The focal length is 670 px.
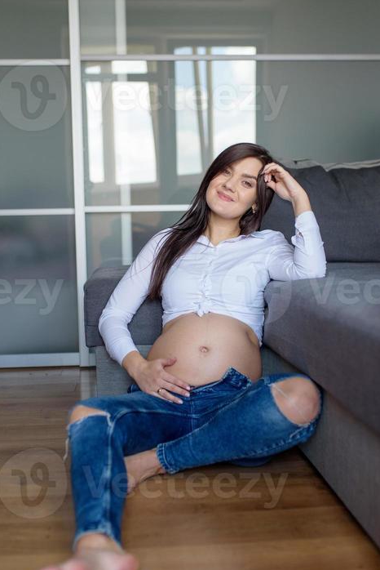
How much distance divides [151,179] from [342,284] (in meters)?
1.77

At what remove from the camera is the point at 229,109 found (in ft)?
10.7

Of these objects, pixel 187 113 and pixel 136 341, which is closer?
pixel 136 341

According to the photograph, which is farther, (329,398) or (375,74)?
(375,74)

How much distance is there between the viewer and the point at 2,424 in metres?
2.25

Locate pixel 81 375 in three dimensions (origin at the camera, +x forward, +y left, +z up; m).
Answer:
(3.07, 0.50, -0.41)

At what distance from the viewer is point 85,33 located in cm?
323

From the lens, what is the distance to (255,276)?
186cm

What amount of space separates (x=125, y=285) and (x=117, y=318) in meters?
0.10

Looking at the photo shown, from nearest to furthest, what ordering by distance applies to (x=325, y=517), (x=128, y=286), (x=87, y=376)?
1. (x=325, y=517)
2. (x=128, y=286)
3. (x=87, y=376)

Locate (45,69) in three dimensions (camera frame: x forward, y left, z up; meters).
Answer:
(3.22, 0.69, 1.02)

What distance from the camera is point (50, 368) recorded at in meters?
3.26

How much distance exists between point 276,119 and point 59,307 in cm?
140

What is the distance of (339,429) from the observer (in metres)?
1.45

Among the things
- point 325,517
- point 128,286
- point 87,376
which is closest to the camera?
point 325,517

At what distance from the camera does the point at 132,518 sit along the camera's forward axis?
1462mm

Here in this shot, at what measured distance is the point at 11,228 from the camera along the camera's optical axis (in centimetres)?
325

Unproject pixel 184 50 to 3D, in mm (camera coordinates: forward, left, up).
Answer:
(3237, 26, 1122)

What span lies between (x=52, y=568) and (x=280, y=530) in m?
0.55

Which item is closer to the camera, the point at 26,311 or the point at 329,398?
the point at 329,398

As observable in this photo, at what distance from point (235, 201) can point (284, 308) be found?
1.06 ft

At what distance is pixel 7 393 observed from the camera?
272cm

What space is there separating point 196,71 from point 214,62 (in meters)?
0.09
